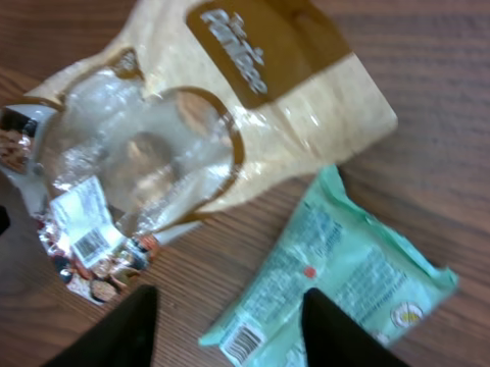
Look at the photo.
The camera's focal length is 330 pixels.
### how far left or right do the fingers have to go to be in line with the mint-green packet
Right by 5.0 cm.

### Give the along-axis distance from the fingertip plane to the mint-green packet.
5.5 cm.

